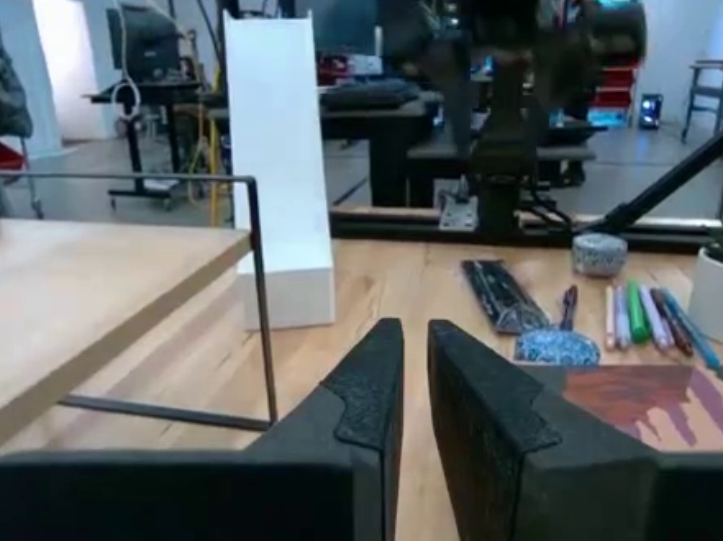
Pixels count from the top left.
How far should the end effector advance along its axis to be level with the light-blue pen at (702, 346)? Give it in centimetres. It's 30.5 centimetres.
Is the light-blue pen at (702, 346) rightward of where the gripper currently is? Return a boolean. true
